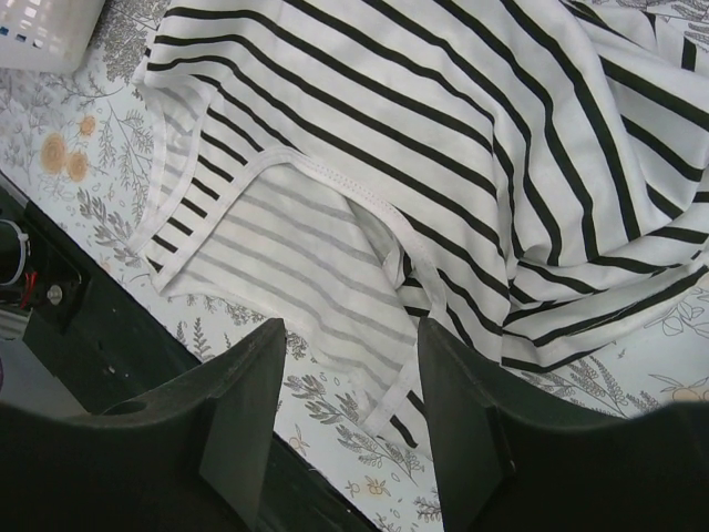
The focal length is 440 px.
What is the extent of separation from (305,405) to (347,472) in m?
0.05

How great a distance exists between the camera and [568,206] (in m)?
0.19

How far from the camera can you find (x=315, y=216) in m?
0.27

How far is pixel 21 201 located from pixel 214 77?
283mm

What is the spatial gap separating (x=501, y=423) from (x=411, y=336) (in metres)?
0.19

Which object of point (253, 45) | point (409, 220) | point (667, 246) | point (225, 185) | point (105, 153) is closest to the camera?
point (667, 246)

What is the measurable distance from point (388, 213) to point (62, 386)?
37.8 centimetres

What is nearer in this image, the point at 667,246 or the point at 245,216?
the point at 667,246

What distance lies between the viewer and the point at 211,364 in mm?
100

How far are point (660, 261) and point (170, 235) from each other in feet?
1.03

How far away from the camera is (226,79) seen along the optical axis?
30.5 cm

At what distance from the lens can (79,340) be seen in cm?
40.7

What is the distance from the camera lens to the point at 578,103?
0.19 m

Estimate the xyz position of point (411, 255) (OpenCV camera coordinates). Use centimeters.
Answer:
(3.1, -0.8, 23.9)

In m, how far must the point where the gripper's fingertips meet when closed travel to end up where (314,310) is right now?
0.15

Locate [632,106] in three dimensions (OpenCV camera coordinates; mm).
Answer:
(120, -71, 187)

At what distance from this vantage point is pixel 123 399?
0.38 m

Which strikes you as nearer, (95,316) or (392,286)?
(392,286)

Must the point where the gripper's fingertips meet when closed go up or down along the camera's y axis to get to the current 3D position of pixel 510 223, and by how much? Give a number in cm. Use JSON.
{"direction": "up", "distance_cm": 4.3}

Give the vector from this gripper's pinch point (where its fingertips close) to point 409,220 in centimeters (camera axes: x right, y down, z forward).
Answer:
(3.1, -4.7, 8.8)

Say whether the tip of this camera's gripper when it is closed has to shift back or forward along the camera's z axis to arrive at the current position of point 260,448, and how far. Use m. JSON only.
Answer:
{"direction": "back", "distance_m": 0.038}

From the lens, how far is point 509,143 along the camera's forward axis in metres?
0.23

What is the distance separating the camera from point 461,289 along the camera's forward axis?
8.85 inches

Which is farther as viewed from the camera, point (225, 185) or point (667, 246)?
point (225, 185)

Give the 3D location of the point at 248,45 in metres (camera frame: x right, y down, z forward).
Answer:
(-0.070, -0.148, 0.285)

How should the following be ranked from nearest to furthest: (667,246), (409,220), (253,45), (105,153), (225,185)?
1. (667,246)
2. (409,220)
3. (253,45)
4. (225,185)
5. (105,153)

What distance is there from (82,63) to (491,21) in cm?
38.1
